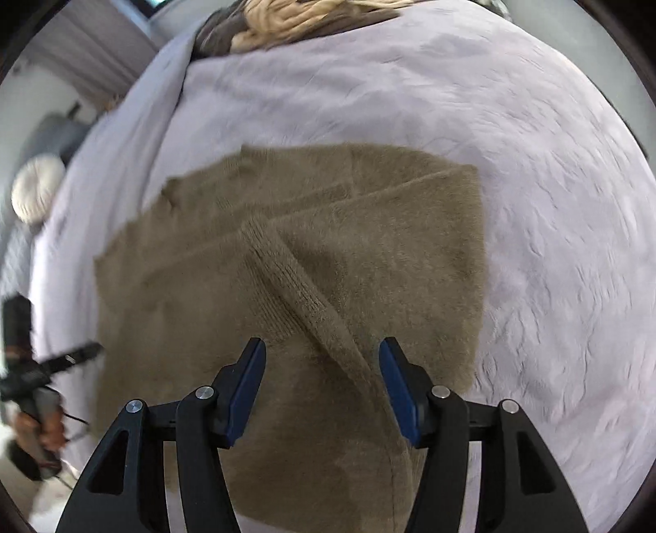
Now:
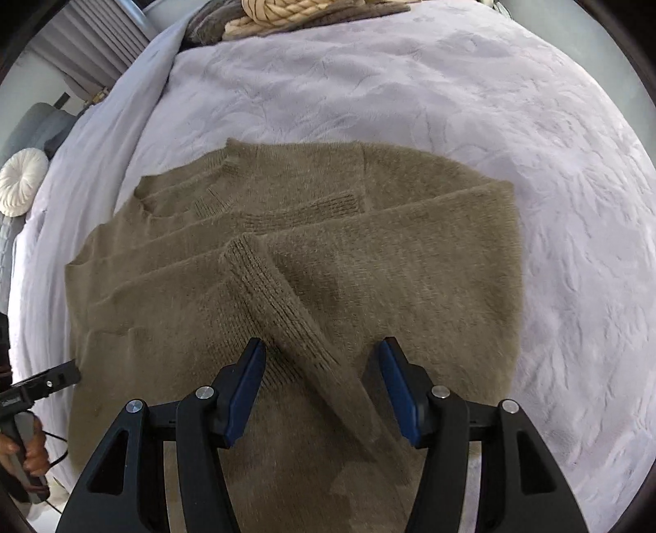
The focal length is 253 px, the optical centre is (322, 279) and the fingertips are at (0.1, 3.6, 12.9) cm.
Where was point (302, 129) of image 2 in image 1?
[303, 134]
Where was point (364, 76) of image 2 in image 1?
[354, 85]
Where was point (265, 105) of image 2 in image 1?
[272, 115]
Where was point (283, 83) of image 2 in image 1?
[286, 95]
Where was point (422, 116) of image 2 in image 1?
[401, 117]
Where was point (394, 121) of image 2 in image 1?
[377, 123]
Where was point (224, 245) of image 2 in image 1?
[241, 226]
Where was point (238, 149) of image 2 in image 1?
[251, 153]
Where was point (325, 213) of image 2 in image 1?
[321, 200]
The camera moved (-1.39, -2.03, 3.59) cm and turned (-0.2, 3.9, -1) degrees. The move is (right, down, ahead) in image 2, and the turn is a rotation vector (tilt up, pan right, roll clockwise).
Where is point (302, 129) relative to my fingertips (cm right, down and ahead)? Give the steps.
In image 1: (303, 134)
Lens distortion: noticeable, but triangulation still works here
With the camera's turn undone = (303, 134) rotated by (0.2, -3.9, 1) degrees = (288, 131)
Parallax in x = 288 - 302 = -14 px
Pixels from centre = 288 - 322 = -34 px
Depth = (focal length * move right - pixels from centre * move ahead) / parallax = (253 * (-1.39) - (-34) * 3.59) / (-14) = (-351.67 - (-122.06)) / (-14) = -229.61 / (-14) = 16.4 cm
Right of the camera ~ -1.5 cm
Down from the camera ~ -11.2 cm
Offset = (right, down, depth) - fingertips = (-1.5, -11.2, 16.4) - (0.1, 3.6, 12.9) = (-1.6, -14.8, 3.5) cm
If I closed now, would that point be between the fingertips? no
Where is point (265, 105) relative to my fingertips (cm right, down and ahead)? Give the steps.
In image 1: (272, 115)
Lens distortion: too large to triangulate
Depth by eye ~ 18.1 cm
Right of the camera ~ -5.0 cm
Down from the camera ~ -15.4 cm
Offset = (right, down, depth) - fingertips = (-5.0, -15.4, 18.1) - (0.1, 3.6, 12.9) = (-5.1, -19.0, 5.2) cm
If I closed now, would that point be between the fingertips? no
